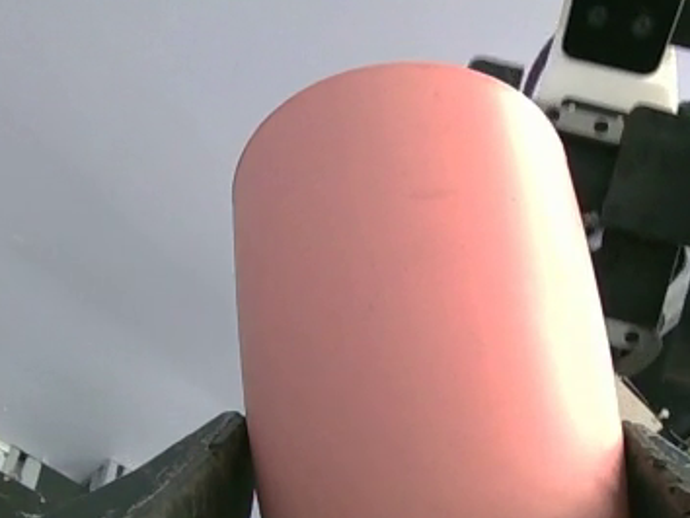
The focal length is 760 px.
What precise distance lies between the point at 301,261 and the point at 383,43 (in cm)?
61.6

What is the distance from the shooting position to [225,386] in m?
0.843

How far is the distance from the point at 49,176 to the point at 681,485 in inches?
28.02

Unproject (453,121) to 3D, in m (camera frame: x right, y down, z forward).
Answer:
(0.020, -0.025, 0.141)

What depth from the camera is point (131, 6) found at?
2.242 ft

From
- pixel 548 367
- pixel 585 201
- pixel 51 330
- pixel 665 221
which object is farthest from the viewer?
pixel 51 330

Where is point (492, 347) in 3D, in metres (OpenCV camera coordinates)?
(0.023, 0.014, 0.118)

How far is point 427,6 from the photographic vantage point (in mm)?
706

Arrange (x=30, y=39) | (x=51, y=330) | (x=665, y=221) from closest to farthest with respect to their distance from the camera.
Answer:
(x=665, y=221)
(x=30, y=39)
(x=51, y=330)

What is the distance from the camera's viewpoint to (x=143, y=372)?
825 mm

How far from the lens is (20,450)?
0.798m

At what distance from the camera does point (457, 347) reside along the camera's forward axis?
11.7 cm

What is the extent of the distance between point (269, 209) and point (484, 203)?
0.039 metres

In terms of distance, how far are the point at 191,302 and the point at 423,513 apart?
0.712 m

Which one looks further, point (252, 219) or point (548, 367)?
point (252, 219)

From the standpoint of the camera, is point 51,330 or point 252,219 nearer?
point 252,219

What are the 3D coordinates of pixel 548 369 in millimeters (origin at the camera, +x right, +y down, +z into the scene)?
(33, 18, 118)

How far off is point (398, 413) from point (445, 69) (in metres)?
0.069

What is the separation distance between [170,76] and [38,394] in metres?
0.358

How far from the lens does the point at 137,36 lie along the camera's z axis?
0.693 m

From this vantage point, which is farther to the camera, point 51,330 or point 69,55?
point 51,330

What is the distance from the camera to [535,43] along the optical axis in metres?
0.728

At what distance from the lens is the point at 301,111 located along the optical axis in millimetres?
148
